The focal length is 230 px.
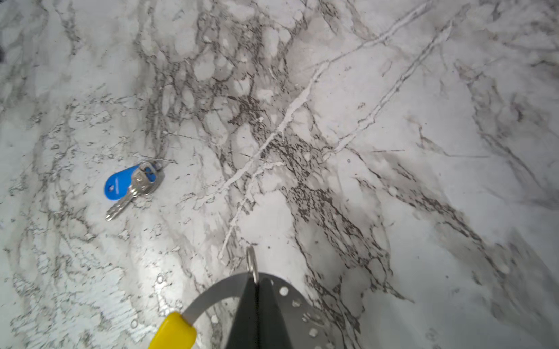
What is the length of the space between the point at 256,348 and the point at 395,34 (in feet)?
0.736

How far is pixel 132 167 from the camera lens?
187mm

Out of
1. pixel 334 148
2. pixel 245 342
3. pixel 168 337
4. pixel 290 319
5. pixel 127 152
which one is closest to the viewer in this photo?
pixel 245 342

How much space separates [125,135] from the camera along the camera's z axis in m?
0.199

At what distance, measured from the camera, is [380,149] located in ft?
0.552

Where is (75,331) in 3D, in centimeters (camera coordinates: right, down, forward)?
(-14.7, 10.6, 15.7)

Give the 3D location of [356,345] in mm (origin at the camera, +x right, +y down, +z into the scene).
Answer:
(43, 91, 140)

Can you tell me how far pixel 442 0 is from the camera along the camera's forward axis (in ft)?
0.642

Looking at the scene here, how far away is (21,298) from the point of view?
16.8 centimetres

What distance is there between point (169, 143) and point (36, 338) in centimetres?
16.5

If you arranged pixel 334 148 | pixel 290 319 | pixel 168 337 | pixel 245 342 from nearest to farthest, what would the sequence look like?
pixel 245 342 → pixel 168 337 → pixel 290 319 → pixel 334 148

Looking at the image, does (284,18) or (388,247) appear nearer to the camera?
(388,247)

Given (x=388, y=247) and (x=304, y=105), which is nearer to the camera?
(x=388, y=247)

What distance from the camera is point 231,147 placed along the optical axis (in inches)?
7.18

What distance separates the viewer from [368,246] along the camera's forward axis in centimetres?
15.2

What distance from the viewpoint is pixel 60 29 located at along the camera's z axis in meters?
0.255

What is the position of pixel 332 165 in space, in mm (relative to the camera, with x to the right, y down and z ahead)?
(37, -7, 169)

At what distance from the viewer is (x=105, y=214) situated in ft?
0.588

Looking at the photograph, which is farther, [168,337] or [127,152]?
[127,152]

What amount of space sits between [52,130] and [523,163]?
1.281 ft

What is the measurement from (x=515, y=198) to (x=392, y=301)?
9.4cm

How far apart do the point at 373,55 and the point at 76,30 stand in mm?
341

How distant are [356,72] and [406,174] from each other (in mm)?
85
